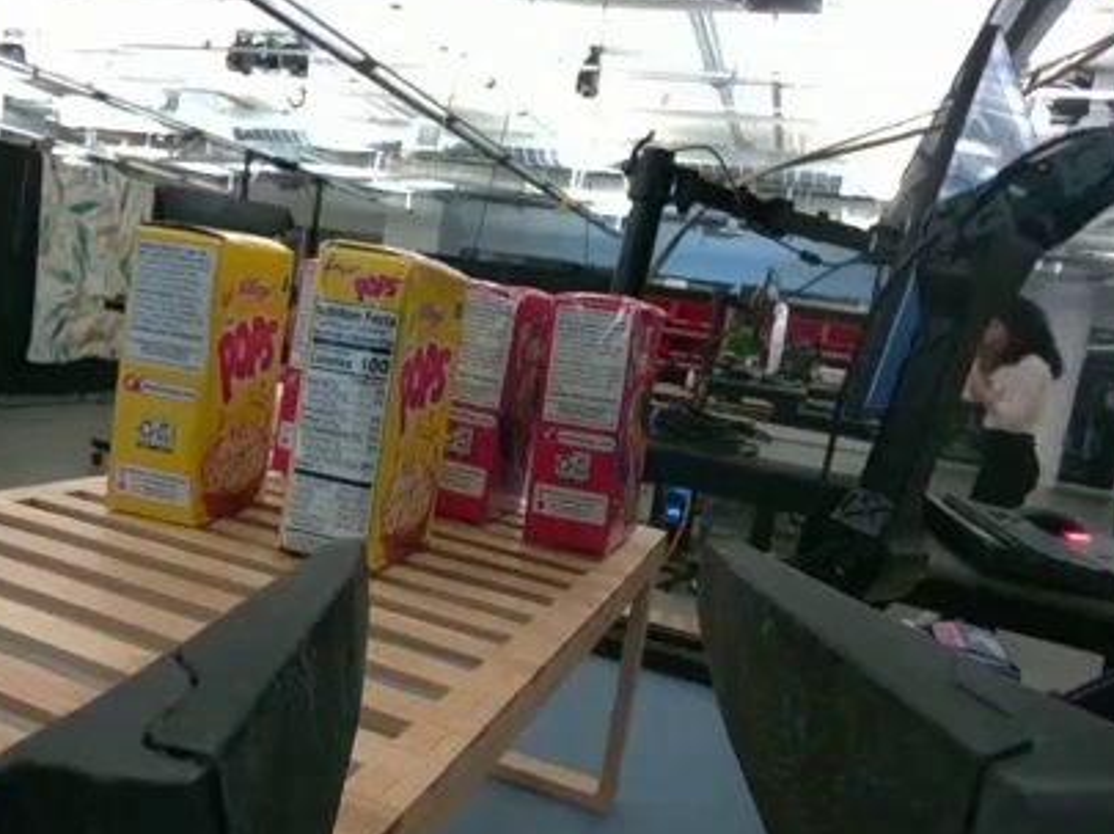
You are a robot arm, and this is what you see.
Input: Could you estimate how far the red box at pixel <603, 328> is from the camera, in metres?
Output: 0.414 m
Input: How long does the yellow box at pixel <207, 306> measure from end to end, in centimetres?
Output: 11.8 cm
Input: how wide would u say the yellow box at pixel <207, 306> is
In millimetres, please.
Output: 68 mm
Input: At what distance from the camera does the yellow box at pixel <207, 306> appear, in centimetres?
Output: 35.8 cm
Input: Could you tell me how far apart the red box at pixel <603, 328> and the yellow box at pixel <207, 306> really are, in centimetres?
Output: 17.7 cm
